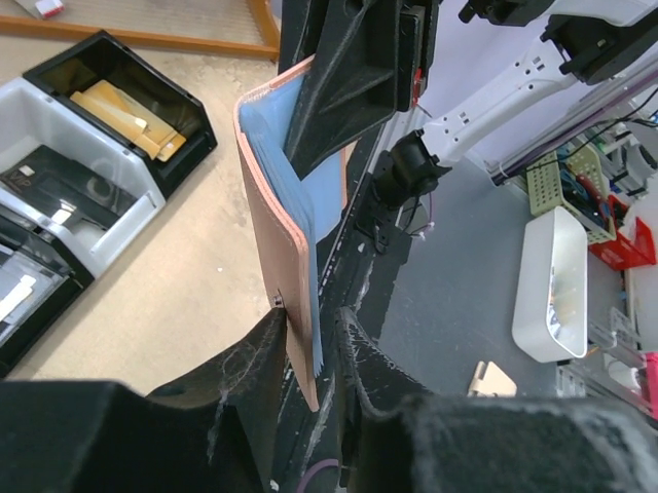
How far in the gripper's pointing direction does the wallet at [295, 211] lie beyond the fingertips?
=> 1.4 centimetres
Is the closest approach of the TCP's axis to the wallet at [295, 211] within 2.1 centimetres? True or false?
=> false
